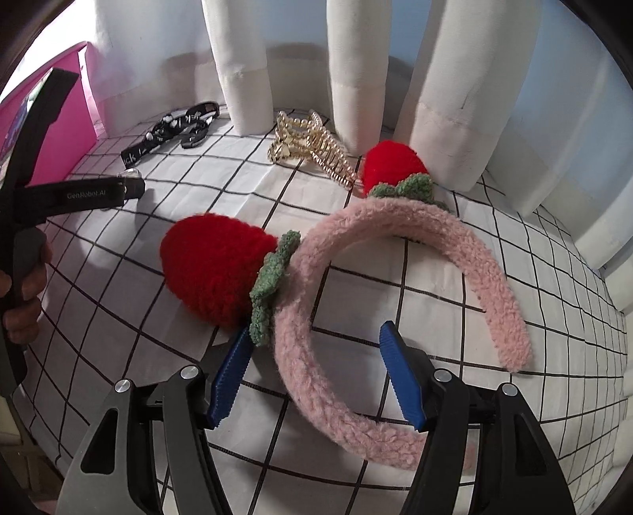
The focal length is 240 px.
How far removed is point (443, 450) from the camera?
0.043 m

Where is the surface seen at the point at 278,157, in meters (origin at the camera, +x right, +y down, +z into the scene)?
(-0.032, -0.092, 0.182)

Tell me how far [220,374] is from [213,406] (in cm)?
1.3

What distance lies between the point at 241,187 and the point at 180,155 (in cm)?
9.4

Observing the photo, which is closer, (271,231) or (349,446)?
(349,446)

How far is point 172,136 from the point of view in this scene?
0.199 meters

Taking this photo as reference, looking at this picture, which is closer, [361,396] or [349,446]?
[349,446]

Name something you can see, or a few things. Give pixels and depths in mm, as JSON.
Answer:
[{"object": "pink fuzzy headband", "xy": [395, 301], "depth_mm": 134}]

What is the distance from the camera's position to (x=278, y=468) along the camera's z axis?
86mm

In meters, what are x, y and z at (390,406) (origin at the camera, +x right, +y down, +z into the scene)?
(0.037, 0.068, 0.105)

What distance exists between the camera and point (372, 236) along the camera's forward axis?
0.461 feet

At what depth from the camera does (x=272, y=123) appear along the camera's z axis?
0.211 meters

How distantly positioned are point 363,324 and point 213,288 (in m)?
0.078

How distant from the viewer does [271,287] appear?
9.3 centimetres

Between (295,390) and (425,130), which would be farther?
(425,130)

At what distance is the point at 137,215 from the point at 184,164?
2.56 inches

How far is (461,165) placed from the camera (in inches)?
6.40

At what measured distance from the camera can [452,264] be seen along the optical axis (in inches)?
5.92
